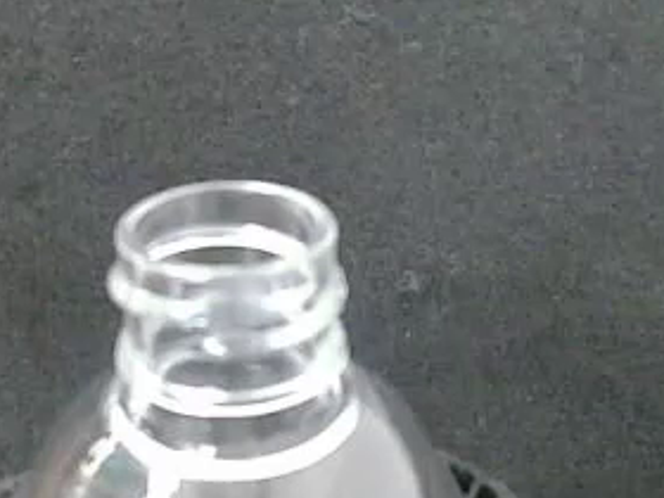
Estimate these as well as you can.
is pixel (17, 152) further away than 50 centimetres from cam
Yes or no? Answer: no
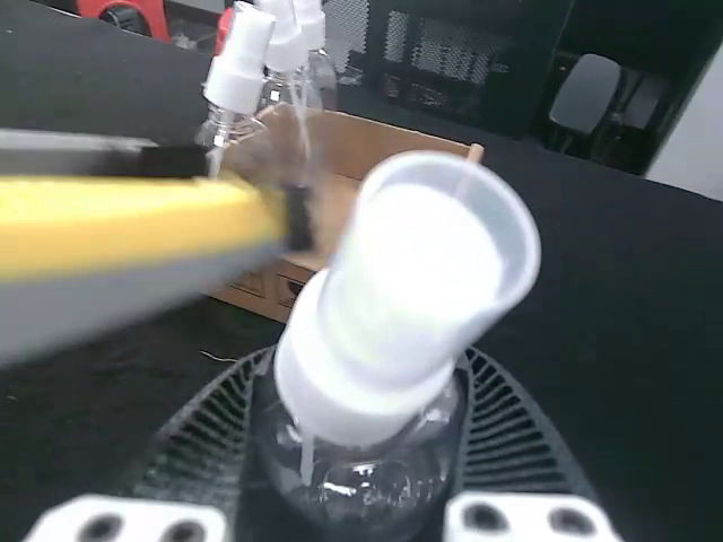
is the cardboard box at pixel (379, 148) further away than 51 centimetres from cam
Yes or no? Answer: no
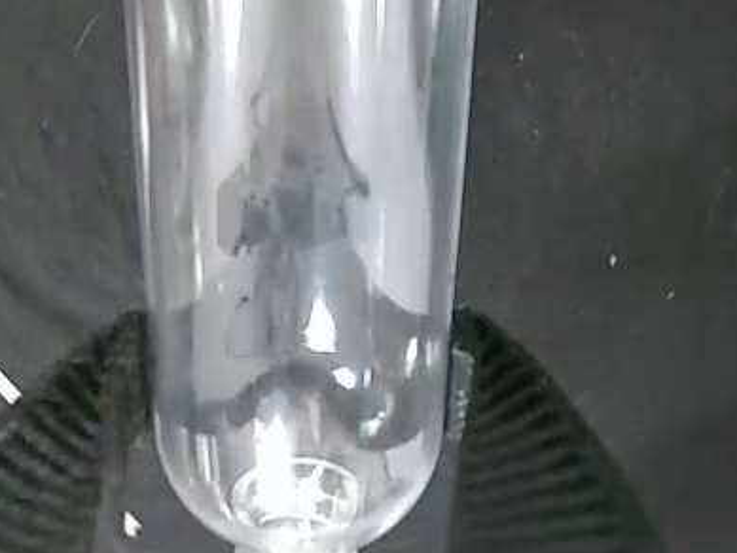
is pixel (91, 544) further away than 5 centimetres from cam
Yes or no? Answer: yes
